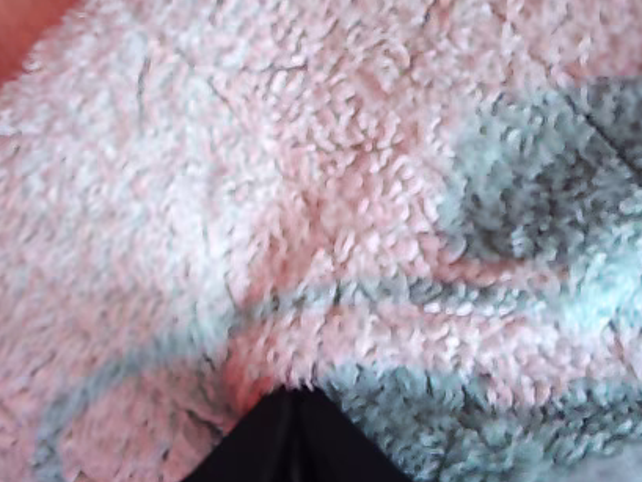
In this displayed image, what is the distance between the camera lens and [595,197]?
0.112m

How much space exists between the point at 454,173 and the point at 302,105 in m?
0.027

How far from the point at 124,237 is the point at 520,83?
0.070 meters

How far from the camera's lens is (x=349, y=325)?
0.118 metres

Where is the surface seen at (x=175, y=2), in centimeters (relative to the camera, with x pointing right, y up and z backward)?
(-2.4, 4.0, -11.8)

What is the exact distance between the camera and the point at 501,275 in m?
0.114

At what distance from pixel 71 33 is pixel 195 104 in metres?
0.025

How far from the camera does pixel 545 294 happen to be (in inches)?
4.43

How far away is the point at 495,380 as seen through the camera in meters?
0.114

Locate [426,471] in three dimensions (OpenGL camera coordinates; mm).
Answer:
(17, -38, -117)

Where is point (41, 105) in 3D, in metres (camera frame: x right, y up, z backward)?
(-0.048, 0.023, -0.122)

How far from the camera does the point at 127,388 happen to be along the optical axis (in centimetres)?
12.5

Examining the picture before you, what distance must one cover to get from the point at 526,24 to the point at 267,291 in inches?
2.35

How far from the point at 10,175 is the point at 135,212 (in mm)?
23

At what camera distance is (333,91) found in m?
0.119

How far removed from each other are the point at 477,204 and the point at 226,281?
0.044 m

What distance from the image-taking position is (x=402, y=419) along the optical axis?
11.7 centimetres

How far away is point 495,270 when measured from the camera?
4.53 inches
